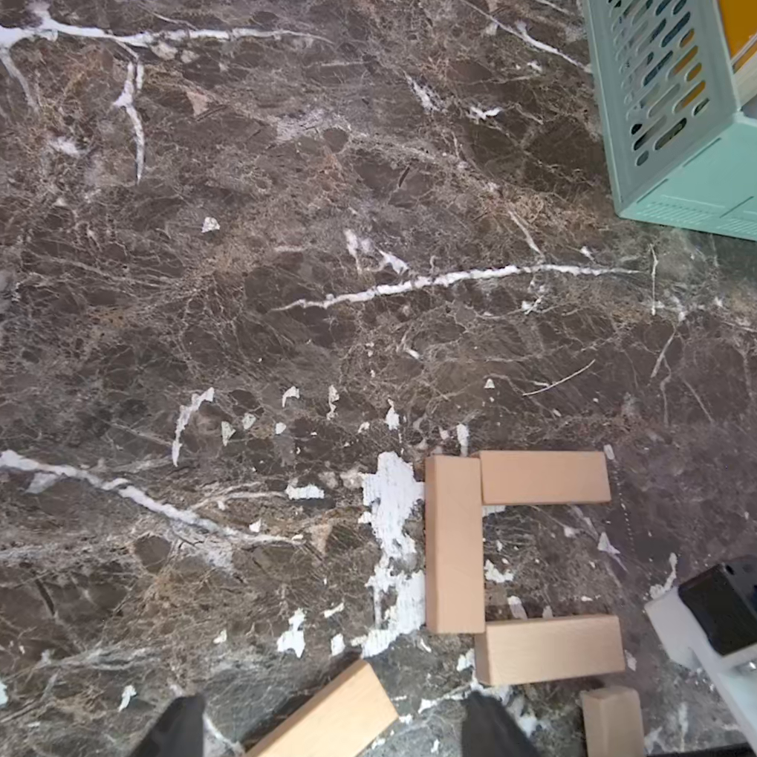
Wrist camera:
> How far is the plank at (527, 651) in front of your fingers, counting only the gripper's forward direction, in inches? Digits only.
5.1
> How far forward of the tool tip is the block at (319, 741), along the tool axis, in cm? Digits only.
8.7
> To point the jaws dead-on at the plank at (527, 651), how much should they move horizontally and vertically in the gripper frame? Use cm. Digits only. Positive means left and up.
[-10.4, -12.9]
